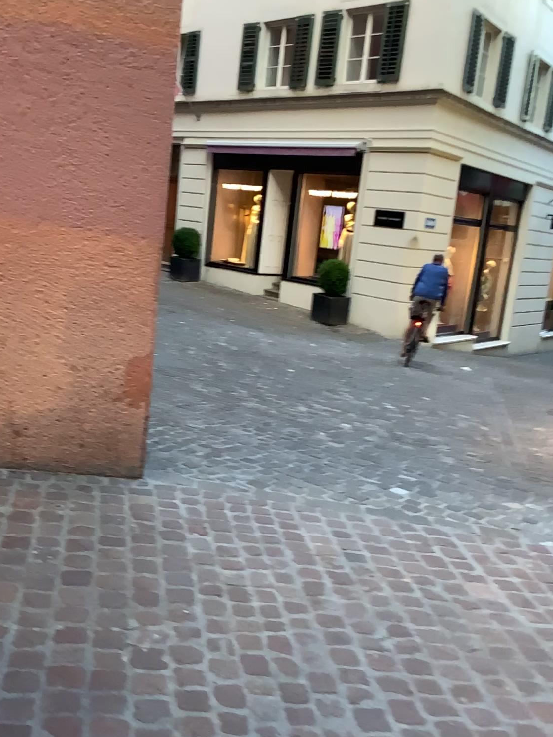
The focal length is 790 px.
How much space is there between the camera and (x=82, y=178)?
324cm

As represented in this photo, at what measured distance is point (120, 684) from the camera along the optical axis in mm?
2038

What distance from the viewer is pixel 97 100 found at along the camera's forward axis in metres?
3.19

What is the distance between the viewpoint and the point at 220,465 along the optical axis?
396cm

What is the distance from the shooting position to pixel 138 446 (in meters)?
3.59

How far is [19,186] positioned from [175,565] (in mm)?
1624

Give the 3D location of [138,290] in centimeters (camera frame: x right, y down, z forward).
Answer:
(-59, -33, 338)

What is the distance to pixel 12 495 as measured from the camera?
3.09m

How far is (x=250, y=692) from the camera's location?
83.2 inches

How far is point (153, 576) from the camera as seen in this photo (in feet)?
8.63

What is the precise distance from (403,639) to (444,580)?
1.78 feet

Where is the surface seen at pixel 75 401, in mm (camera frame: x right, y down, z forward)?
(-864, 143, 3411)

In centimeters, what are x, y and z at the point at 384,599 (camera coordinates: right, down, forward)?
(38, 80, 277)

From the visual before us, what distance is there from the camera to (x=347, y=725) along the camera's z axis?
2.04m

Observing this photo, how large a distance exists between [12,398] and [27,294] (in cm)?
44
